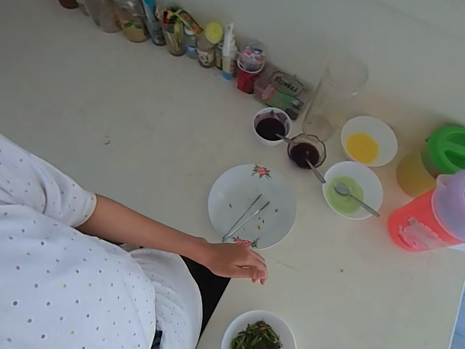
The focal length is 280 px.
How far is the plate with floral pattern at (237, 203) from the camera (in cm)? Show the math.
Edges: (207, 206), (296, 206)
Real size ≈ 21.0 cm
Size in the image = 296 - 207 = 89 px
Distance = focal length * real size / size in the image = 280 * 21.0 / 89 = 66.1 cm
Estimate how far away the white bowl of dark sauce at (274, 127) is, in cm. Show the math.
Edges: (252, 125), (292, 125)
Real size ≈ 10.0 cm
Size in the image = 292 - 252 = 40 px
Distance = focal length * real size / size in the image = 280 * 10.0 / 40 = 70.0 cm
